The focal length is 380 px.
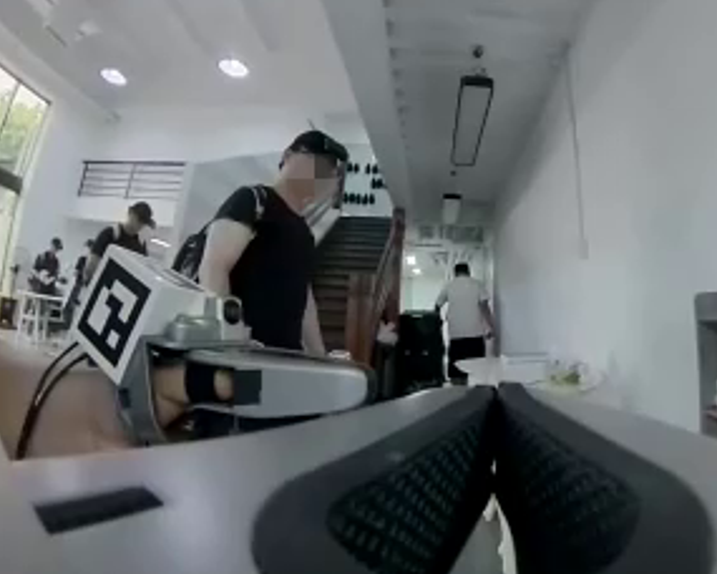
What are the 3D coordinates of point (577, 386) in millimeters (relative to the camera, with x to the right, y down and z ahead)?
(724, 381, 1180)

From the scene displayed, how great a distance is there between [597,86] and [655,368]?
1349 mm

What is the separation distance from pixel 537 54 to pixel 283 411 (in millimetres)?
2572

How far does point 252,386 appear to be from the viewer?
22.4 centimetres

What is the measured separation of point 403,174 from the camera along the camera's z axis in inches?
157.61

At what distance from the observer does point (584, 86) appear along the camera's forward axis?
1.55 meters

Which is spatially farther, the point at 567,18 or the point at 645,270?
the point at 567,18

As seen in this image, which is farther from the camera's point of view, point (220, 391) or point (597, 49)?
point (597, 49)

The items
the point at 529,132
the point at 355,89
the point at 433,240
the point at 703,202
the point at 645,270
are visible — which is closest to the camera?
the point at 703,202

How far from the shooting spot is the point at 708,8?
0.55 meters

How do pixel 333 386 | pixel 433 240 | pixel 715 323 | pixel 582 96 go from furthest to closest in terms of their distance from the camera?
pixel 433 240 → pixel 582 96 → pixel 715 323 → pixel 333 386

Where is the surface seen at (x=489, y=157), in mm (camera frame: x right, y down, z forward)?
(1283, -1314, 3558)

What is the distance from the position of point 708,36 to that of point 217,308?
4.118 feet

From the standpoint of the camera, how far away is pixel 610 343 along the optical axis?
138.9 centimetres

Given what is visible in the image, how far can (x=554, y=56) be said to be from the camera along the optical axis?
190.7 cm

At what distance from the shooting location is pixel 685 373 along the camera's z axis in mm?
855

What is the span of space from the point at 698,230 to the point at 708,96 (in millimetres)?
393

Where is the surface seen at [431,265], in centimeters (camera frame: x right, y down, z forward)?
(99.7, -28.5, 531.9)

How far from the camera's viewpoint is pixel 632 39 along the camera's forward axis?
3.285ft

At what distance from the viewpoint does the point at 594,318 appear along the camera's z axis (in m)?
1.56

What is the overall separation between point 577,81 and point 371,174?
5.53 metres

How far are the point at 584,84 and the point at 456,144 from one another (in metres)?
1.20
